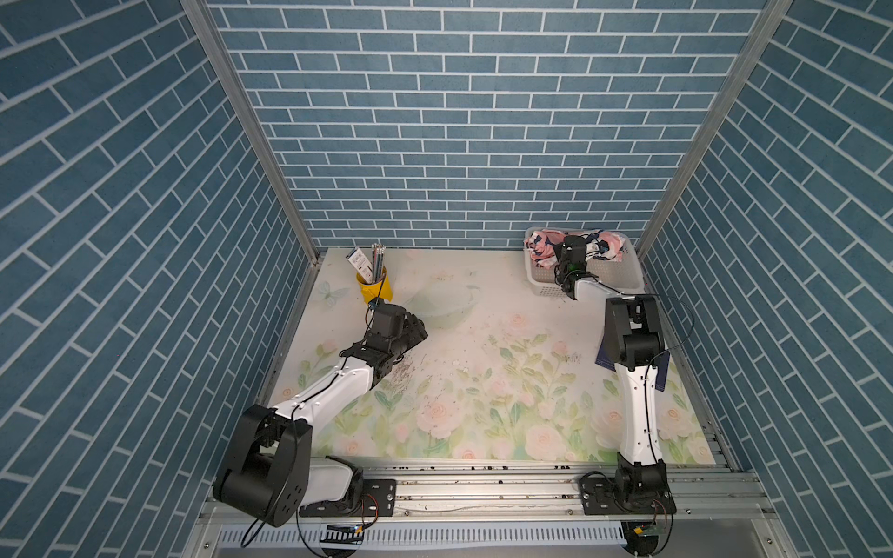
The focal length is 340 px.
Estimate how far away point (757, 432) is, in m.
0.778
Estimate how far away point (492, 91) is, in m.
0.846
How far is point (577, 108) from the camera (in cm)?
87.7
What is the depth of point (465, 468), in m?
0.817
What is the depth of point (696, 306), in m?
0.979
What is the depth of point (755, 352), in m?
0.776
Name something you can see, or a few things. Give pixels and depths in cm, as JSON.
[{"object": "pens in cup", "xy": [377, 251], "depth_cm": 99.9}]
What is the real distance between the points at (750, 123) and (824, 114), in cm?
17.8
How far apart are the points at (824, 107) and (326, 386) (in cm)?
100.4
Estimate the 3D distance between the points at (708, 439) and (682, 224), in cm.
60.0
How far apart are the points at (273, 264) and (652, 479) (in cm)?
108.7
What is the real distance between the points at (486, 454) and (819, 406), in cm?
66.0
